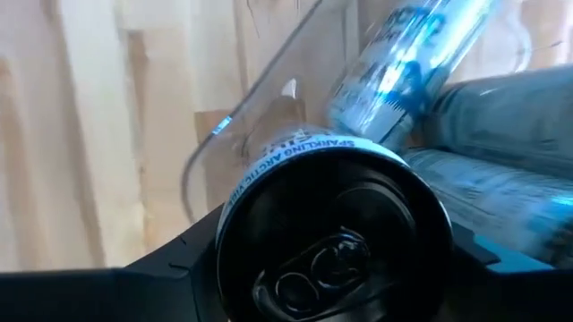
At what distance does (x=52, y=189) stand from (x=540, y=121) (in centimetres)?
31.8

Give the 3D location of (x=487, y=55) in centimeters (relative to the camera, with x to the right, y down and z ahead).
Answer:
(15.9, -8.6, 23.4)

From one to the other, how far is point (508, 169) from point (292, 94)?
0.151 meters

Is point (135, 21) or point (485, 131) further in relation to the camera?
point (135, 21)

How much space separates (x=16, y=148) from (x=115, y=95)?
0.089 metres

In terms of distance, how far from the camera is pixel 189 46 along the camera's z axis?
21.9cm

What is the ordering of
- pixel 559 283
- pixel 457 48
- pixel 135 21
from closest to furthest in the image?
pixel 559 283 < pixel 457 48 < pixel 135 21

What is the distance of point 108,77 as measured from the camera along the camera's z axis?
0.720 ft

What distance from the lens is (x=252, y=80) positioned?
22.6 centimetres

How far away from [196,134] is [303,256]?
0.605 feet

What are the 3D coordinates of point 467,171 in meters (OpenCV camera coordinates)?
(0.087, 0.005, 0.142)

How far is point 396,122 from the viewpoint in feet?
0.577

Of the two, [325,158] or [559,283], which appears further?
[325,158]

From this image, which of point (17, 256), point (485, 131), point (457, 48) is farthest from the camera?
point (17, 256)

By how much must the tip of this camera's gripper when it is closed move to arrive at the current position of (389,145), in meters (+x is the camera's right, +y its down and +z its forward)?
(0.050, -0.028, 0.071)

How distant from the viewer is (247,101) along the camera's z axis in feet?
0.750

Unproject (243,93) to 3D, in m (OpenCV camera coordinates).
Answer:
(-0.038, -0.053, 0.228)

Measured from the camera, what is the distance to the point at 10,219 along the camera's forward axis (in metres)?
0.232

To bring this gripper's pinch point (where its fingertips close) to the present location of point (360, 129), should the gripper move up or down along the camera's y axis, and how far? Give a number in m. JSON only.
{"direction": "up", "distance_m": 0.038}

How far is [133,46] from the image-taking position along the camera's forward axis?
0.217m

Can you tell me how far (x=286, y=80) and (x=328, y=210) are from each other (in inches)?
6.90

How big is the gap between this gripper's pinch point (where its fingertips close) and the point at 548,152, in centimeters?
9.4

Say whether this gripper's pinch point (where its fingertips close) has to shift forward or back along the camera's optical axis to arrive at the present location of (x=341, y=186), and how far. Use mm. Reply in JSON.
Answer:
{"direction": "back", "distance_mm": 39}

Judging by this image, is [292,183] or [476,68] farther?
[476,68]

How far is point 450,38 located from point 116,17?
0.231 metres

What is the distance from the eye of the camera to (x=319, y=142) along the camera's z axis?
7.2 cm

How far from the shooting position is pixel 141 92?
22.3cm
